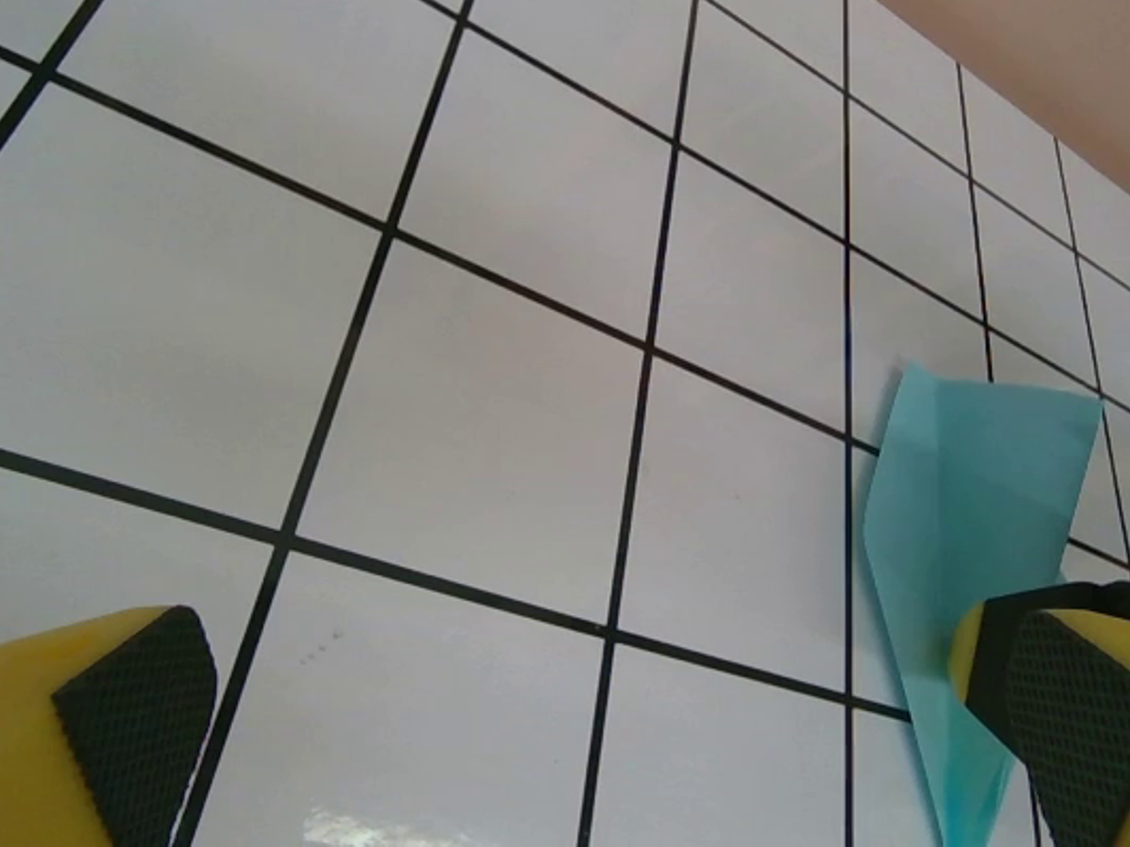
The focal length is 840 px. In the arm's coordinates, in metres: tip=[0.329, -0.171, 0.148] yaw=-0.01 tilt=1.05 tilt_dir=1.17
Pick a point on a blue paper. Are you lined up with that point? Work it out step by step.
Blue paper: pixel (982, 463)
Spot straight below the gripper: (281, 709)
Offset right in the image ≈ 0.258 m
Offset up in the image ≈ 0.099 m
Image right, in the arm's axes = (cos(yaw), sin(yaw)) = (cos(-0.01), sin(-0.01)) = (1.000, -0.010)
Image up, in the arm's axes = (-sin(yaw), cos(yaw)) = (0.010, 1.000)
Move = offset right · image right + offset up · image up = 0.258 · (1.000, -0.010) + 0.099 · (0.010, 1.000) = (0.259, 0.096) m
Target = tip + move = (0.329, -0.171) + (0.259, 0.096) = (0.588, -0.075) m
Distance to move = √(0.259² + 0.096²) = 0.276 m
Lined up (within 0.02 m)? 0.276 ≥ 0.02, so no
